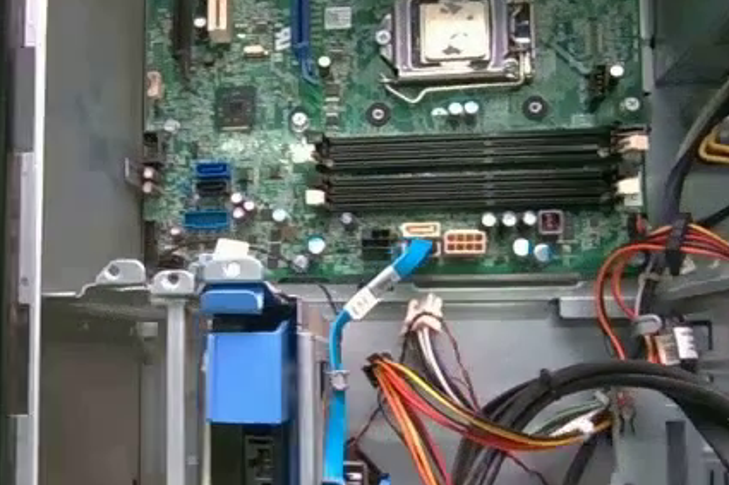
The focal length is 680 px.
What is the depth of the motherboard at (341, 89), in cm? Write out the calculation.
Physical span ≈ 25.4 cm
Endpoints: (146, 89), (642, 89)
Span in pixels = 642 − 146 = 496 px
Distance = focal length × physical span / span in pixels = 680 × 25.4 / 496 = 34.8 cm
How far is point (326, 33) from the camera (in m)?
0.358
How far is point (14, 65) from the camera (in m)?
0.219
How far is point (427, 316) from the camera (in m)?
0.337
